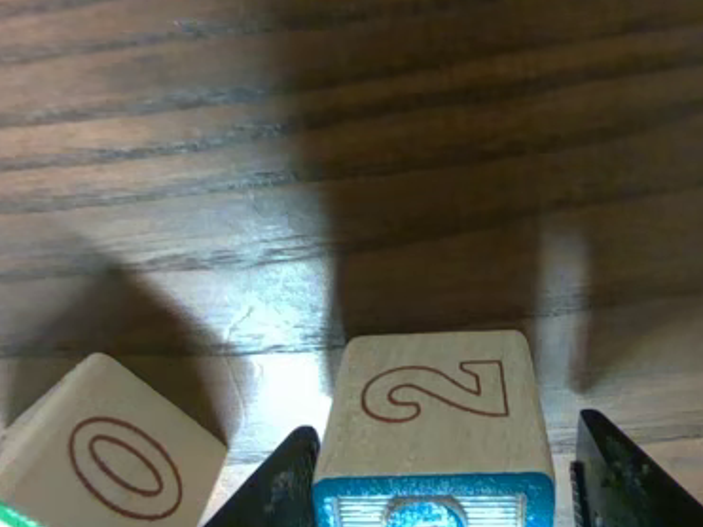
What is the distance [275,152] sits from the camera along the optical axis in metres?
0.090

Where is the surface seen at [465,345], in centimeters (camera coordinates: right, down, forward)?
(1.8, 1.3, 9.5)

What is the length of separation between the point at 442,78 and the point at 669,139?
3.3cm

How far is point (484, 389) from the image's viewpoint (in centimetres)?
8.8

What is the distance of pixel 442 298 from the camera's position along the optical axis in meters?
0.097

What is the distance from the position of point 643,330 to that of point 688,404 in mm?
18

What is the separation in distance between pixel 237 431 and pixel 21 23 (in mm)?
71

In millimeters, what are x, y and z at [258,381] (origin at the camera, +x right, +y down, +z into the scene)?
(-15, 20, 108)

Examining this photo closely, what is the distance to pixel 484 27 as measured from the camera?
3.06 inches

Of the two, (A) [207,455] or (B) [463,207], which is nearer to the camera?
(B) [463,207]

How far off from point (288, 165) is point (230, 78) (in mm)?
14

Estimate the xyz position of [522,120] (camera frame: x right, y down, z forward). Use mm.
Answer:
(24, -20, 82)

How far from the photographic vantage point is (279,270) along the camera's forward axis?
3.86 inches

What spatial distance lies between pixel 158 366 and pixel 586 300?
0.236 feet

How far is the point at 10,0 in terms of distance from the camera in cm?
8.5

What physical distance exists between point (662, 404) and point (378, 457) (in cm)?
5.4

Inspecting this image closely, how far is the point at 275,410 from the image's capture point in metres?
0.111

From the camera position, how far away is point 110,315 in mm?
106

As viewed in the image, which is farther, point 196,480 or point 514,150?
point 196,480

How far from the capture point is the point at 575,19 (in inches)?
2.98
